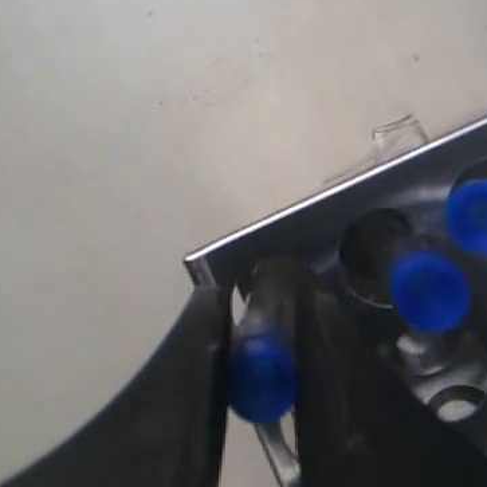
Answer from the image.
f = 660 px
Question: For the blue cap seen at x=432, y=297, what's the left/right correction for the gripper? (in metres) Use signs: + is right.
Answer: 0.027

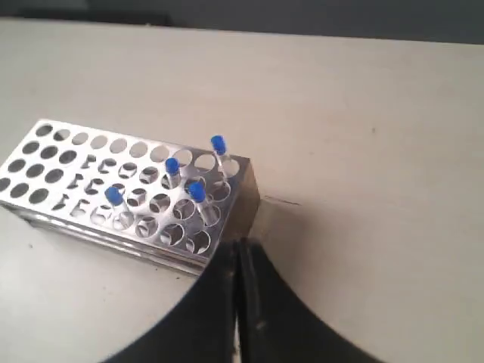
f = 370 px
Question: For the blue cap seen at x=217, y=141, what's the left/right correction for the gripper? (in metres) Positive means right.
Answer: -0.019

